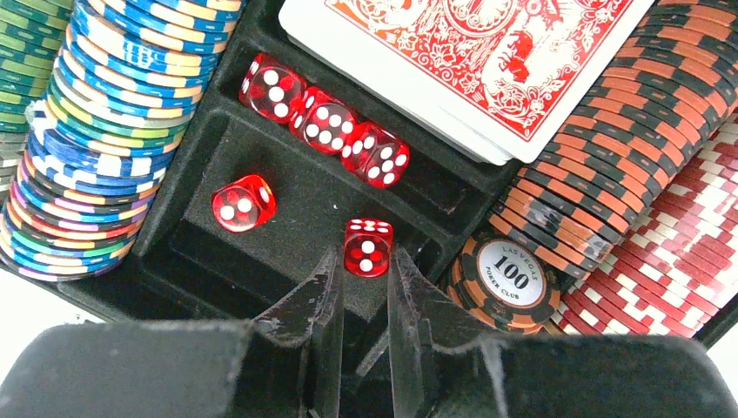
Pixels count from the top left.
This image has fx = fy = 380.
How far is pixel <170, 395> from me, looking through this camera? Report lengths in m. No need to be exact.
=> 0.03 m.
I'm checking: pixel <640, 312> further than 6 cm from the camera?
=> Yes.
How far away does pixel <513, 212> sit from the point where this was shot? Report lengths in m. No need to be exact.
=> 0.12 m.
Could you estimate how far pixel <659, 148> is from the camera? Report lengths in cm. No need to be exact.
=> 11 cm.
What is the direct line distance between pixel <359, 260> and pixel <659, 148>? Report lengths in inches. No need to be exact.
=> 4 in.
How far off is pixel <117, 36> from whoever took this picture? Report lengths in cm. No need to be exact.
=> 10 cm.
